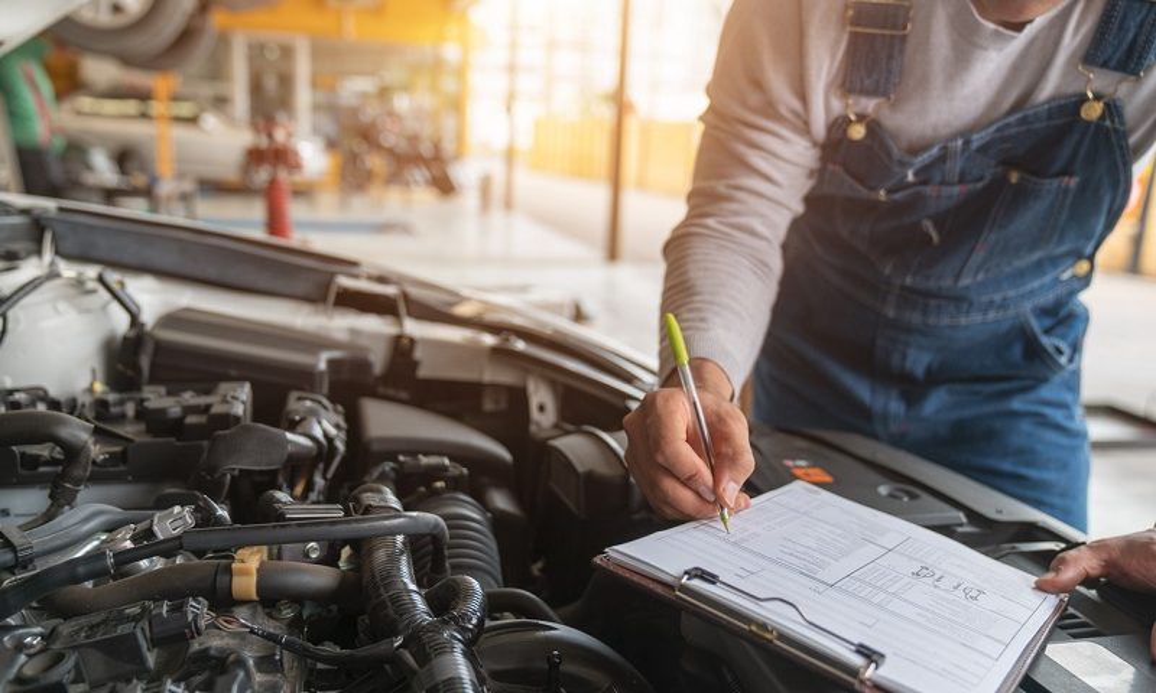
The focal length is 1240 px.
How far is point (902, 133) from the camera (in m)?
1.651
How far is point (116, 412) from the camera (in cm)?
144.7
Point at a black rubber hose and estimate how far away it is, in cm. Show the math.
Location: (211, 586)
Edges: (41, 601), (359, 578)
Apparent span = √((359 − 41)² + (601 − 578)²) = 319 px
True span ≈ 28.8 cm
Depth = focal length × true span / apparent span = 1240 × 28.8 / 319 = 111.9 cm
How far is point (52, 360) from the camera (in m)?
1.537
